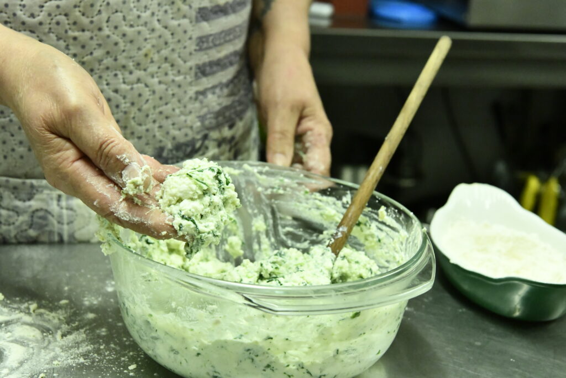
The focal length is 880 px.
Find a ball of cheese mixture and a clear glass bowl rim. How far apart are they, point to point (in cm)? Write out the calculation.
Ball of cheese mixture: at (199, 202), depth: about 64.3 cm
Clear glass bowl rim: at (311, 290), depth: about 61.8 cm
Difference in the image plane: about 10.1 cm
Depth difference = 64.3 - 61.8 = 2.5 cm
Distance = sqrt(difference in the image plane^2 + depth difference^2) = sqrt(10.1^2 + 2.5^2) = 10.4 cm
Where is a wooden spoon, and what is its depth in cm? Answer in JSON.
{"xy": [389, 144], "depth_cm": 77.9}
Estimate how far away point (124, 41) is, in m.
0.802
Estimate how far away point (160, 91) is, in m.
0.845
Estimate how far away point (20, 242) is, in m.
0.861
